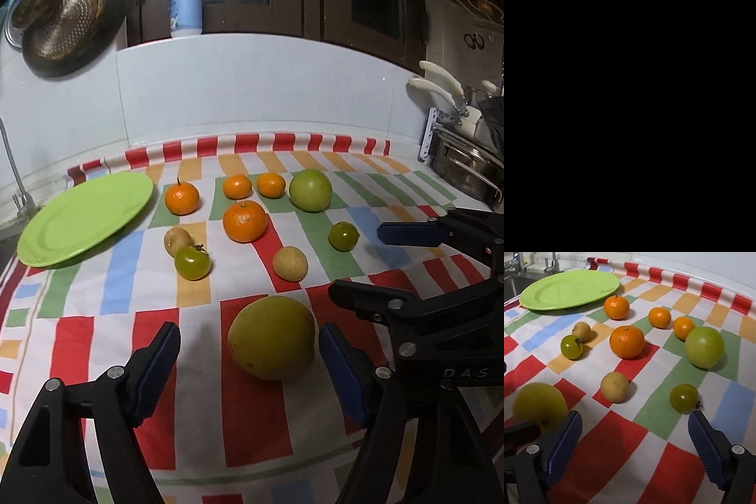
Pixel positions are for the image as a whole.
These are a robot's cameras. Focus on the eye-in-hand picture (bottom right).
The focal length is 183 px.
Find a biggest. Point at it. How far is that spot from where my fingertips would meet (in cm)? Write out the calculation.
Where the fingertips would meet: pixel (636, 412), depth ≈ 12.9 cm
Biggest: pixel (627, 341), depth ≈ 20.2 cm
Forward = object depth − fingertip depth = 20.2 − 12.9 = 7.3 cm
Right of the fingertips ≈ -1.0 cm
Down from the fingertips ≈ -6.0 cm
Total distance = √(forward² + right² + down²) = √(7.3² + (-1.0)² + (-6.0)²) = 9.5 cm
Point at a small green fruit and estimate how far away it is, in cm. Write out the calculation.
Position in the image: (683, 398)
Edge pixels: (671, 407), (697, 390)
Size in the image = √((697 − 671)² + (407 − 390)²) = 31 px
True size ≈ 2.9 cm
Distance = focal length × true size / size in the image = 183 × 2.9 / 31 = 17.1 cm
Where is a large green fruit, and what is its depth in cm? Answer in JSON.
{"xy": [705, 347], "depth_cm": 19.1}
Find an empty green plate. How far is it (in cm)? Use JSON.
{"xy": [570, 289], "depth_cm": 36.2}
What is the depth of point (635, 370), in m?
0.209
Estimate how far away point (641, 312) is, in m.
0.305
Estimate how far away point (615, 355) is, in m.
0.225
